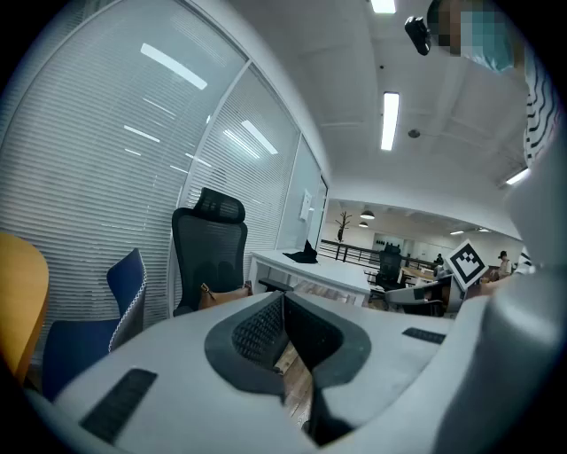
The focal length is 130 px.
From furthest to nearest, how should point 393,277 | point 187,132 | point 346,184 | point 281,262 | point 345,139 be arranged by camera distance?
point 346,184 > point 345,139 > point 393,277 > point 281,262 > point 187,132

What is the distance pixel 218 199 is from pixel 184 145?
1.247 ft

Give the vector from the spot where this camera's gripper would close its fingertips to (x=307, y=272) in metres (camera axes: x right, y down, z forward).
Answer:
(0.171, 0.291, 0.847)

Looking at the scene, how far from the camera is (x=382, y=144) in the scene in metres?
1.93

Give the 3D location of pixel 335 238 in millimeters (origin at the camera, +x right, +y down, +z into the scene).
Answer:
(1888, 462, 4708)

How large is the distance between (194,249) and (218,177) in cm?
50.8

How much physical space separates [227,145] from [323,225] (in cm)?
326.5

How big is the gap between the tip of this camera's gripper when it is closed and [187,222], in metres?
0.72

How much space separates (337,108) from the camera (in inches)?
82.48

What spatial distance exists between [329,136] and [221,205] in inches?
136.01

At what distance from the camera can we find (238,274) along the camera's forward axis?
88.1 centimetres

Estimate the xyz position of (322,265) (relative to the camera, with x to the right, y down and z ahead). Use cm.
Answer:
(39.3, 39.4, 128.6)

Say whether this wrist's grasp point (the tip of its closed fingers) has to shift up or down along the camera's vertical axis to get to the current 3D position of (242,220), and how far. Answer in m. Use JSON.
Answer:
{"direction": "up", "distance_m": 0.095}

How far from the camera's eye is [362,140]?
2720mm

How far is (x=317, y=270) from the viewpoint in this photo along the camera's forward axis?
106.2 cm

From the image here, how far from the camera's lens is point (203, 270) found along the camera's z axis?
2.145 ft

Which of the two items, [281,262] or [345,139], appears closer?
[281,262]

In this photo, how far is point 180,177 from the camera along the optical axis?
2.059 ft

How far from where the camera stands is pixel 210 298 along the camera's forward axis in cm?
50.1

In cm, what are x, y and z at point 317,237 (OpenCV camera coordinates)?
(89.1, 28.5, 345.3)

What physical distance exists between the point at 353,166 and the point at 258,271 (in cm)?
371.0

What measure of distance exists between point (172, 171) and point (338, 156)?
4080 millimetres

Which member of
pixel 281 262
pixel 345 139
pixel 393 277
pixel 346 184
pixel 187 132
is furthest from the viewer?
pixel 346 184

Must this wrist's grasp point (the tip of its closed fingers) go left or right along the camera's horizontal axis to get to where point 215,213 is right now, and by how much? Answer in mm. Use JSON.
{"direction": "left", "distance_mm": 416}

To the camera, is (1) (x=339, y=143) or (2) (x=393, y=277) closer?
(2) (x=393, y=277)

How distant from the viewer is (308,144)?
1.93 meters

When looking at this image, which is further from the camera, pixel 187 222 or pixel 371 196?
pixel 371 196
